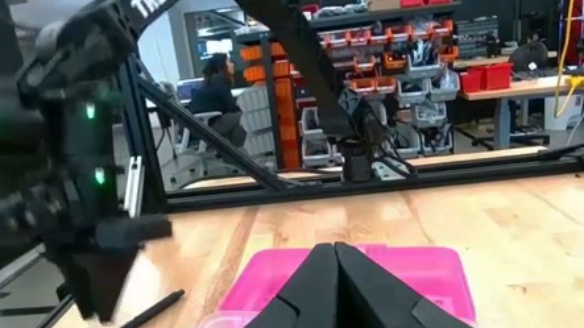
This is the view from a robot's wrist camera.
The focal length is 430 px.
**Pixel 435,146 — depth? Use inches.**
86.0 inches.

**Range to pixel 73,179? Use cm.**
35.5 centimeters.

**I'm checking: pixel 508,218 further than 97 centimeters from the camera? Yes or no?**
No.

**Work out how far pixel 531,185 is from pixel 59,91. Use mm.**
642 millimeters.

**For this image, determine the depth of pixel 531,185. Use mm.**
655 millimeters.

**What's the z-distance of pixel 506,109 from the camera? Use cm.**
235.7 centimeters.

